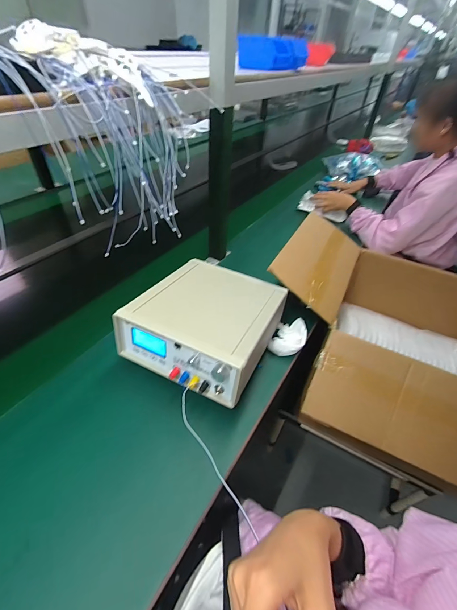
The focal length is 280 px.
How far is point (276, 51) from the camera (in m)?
0.824
